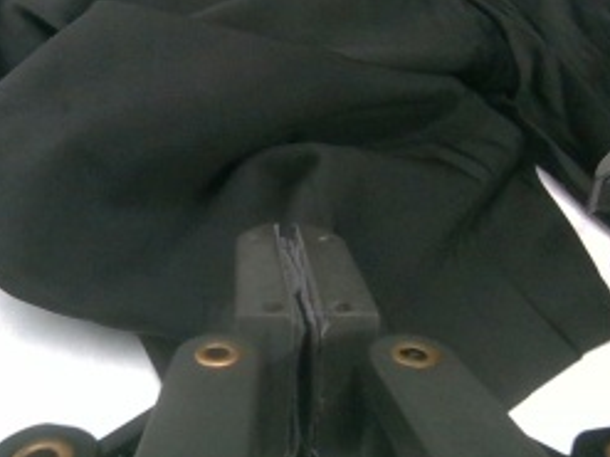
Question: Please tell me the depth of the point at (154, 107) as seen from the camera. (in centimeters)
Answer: 11.4 centimeters

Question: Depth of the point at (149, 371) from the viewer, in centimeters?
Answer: 10.5 centimeters

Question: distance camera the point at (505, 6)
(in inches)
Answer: 10.8 inches

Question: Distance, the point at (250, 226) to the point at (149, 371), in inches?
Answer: 1.6 inches

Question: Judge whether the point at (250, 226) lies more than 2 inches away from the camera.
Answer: yes

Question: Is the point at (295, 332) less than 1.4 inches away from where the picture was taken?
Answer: no

